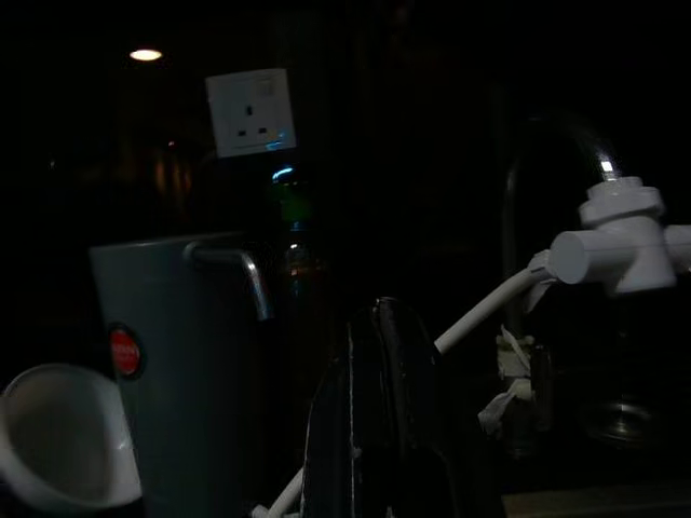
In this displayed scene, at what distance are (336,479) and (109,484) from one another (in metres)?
0.44

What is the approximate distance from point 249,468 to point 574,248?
0.30m

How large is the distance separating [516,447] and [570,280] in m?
0.26

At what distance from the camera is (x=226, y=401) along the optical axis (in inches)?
13.43

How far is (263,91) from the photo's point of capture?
426mm

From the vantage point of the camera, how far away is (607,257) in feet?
0.68

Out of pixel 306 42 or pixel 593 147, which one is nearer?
pixel 593 147

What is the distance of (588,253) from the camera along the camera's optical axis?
0.671 feet

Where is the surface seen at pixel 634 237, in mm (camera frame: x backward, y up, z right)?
(-210, 6, 142)

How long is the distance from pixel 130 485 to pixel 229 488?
11.1 centimetres

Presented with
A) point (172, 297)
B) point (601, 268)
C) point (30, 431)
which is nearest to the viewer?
point (601, 268)

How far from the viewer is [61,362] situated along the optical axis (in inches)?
19.57

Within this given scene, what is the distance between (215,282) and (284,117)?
0.19 metres

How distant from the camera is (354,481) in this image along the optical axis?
6.1 centimetres

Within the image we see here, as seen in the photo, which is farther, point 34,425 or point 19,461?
point 34,425

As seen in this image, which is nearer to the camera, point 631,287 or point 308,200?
point 631,287

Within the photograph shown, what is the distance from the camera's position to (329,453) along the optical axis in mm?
67

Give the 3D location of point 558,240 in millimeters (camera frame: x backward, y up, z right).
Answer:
(-222, 6, 110)

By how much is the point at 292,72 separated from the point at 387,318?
0.39m

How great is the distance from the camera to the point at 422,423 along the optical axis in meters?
0.07

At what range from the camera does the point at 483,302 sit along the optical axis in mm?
283

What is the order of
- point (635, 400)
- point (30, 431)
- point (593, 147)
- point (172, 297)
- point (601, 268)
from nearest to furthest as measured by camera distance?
point (601, 268)
point (593, 147)
point (172, 297)
point (30, 431)
point (635, 400)

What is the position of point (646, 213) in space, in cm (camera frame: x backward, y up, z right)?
(-21.2, 1.9, 14.9)
